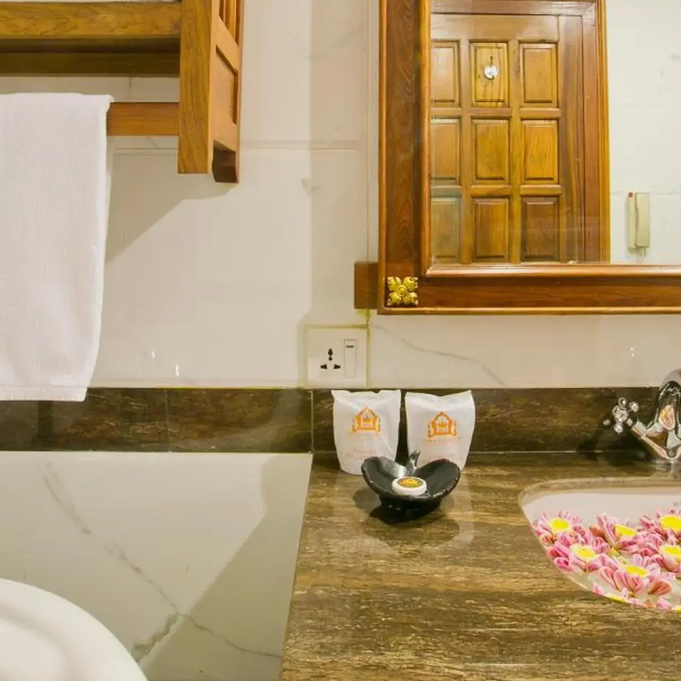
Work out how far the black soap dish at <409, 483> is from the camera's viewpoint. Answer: It's about 35.8 in away.
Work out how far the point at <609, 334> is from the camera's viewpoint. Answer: It's about 43.9 in away.
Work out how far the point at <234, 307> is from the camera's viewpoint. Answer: It's about 43.3 in away.
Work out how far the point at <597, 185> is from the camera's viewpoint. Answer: It's about 42.0 in away.
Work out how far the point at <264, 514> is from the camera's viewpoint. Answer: It's about 43.2 in away.
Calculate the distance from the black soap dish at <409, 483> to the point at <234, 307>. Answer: roughly 13.2 in
